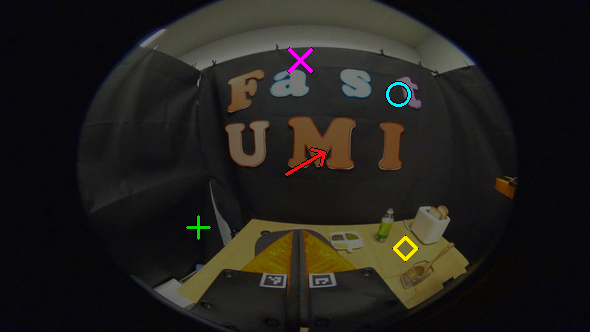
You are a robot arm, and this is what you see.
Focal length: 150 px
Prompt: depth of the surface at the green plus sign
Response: I'd say 82.3 centimetres.

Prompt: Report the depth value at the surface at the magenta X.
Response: Around 70.5 centimetres.

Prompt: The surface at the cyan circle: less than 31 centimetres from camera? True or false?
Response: false

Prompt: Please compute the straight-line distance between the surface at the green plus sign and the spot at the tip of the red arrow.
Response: Approximately 104.1 centimetres.

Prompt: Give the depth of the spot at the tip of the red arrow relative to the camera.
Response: That's 77.8 centimetres.

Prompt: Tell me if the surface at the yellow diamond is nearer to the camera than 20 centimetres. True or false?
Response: false

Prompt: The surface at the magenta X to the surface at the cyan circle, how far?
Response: Looks like 65.8 centimetres.

